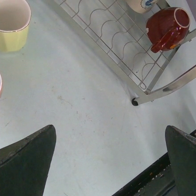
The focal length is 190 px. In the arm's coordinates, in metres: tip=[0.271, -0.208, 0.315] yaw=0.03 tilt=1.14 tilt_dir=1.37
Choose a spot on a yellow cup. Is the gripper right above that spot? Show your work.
Yellow cup: at (4, 22)
Where the gripper would land: (49, 141)
Offset right in the picture ≈ -0.107 m
Offset up in the picture ≈ 0.223 m
Picture right, in the arm's axes = (cos(yaw), sin(yaw)) = (cos(0.03), sin(0.03)) = (1.000, 0.030)
Picture up, in the arm's axes = (-sin(yaw), cos(yaw)) = (-0.030, 1.000)
Move = offset right × picture right + offset up × picture up = -0.107 × (1.000, 0.030) + 0.223 × (-0.030, 1.000) = (-0.114, 0.220) m
Target = tip + move = (0.271, -0.208) + (-0.114, 0.220) = (0.157, 0.012) m
Distance to move = √((-0.114)² + 0.220²) = 0.248 m
Lined up (within 0.02 m)? 0.248 ≥ 0.02, so no
